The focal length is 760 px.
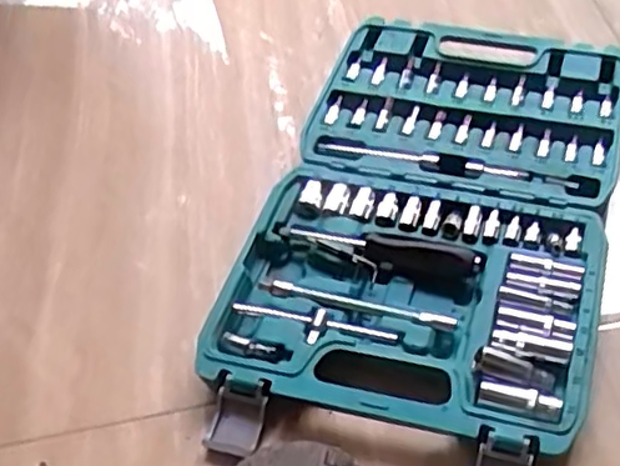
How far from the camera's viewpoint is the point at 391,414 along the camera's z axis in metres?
0.446

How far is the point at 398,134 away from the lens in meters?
0.598

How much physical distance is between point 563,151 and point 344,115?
17.8 centimetres

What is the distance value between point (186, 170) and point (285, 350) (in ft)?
0.703

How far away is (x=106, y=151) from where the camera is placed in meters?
0.675

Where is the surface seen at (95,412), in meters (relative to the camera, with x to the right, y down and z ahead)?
(-0.135, 0.116, 0.508)

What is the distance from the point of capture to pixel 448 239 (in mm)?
527

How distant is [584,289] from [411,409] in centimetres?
14.4

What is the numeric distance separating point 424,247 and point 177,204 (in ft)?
0.689

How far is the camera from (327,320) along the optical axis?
0.501 meters

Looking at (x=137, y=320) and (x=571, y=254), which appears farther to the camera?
(x=137, y=320)

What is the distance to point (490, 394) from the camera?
44.0 centimetres

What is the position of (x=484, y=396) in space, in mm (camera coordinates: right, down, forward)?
(105, 98, 440)

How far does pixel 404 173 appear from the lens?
1.863 ft

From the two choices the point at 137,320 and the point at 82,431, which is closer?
the point at 82,431

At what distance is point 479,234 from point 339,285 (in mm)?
106

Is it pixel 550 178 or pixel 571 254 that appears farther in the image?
pixel 550 178

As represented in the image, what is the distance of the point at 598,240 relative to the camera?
505 millimetres

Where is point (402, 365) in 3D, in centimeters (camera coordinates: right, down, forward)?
(5.8, 8.3, 46.6)

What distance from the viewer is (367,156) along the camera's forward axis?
0.583 m

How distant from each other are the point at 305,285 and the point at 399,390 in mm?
107
